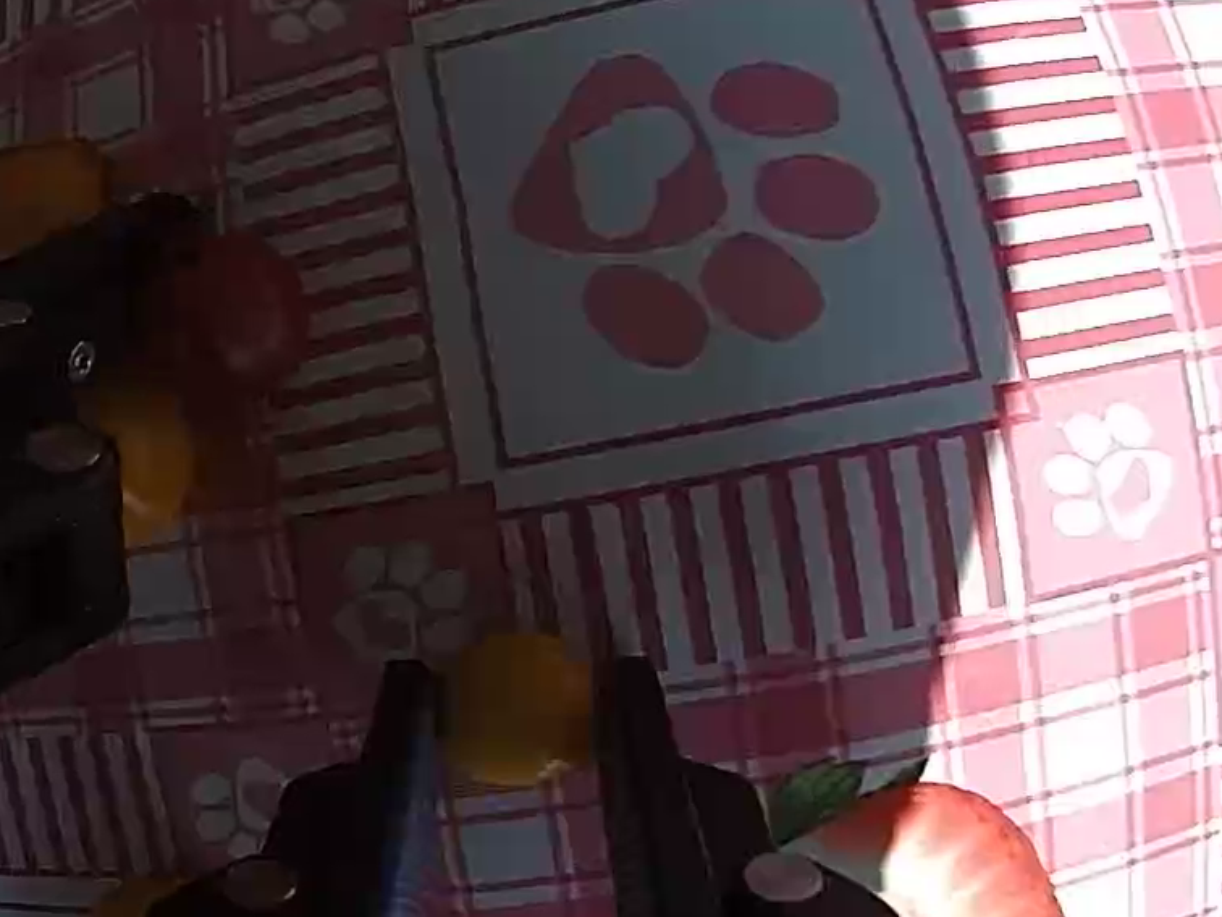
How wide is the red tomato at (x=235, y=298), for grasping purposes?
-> 2.1cm
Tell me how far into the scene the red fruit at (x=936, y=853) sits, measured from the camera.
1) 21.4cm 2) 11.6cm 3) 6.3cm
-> 2
